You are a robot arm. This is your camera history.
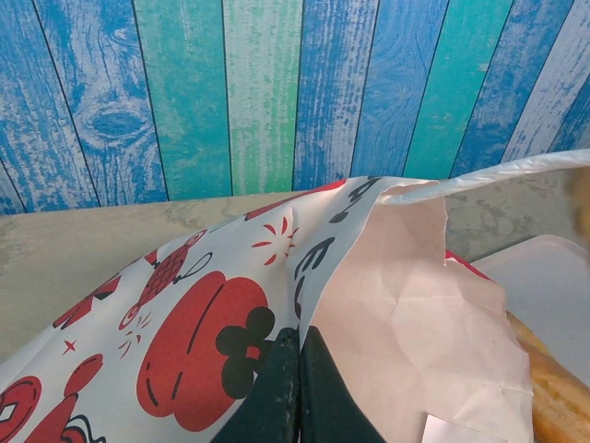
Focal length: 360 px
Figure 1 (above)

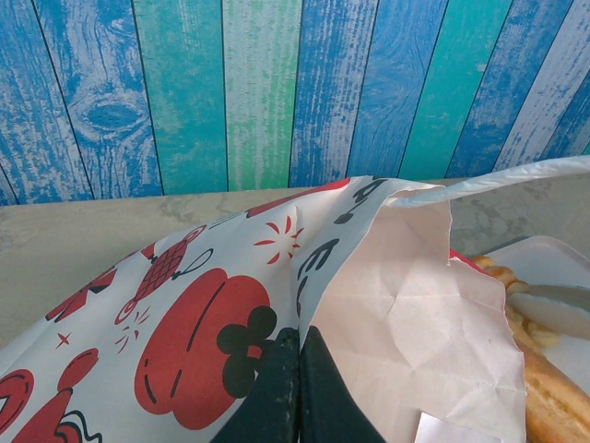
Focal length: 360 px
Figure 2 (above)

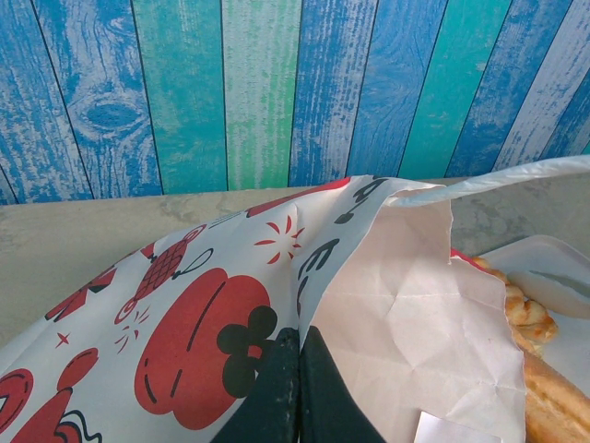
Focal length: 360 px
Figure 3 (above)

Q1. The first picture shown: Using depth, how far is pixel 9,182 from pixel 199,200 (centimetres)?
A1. 24.3

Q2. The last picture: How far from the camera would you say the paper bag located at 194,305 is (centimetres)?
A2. 14.4

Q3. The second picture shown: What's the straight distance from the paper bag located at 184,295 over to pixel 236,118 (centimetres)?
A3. 37.9

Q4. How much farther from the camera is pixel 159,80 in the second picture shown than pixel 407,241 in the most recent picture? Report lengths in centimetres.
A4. 28.1

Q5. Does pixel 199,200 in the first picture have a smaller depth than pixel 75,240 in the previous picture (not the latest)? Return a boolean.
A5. False

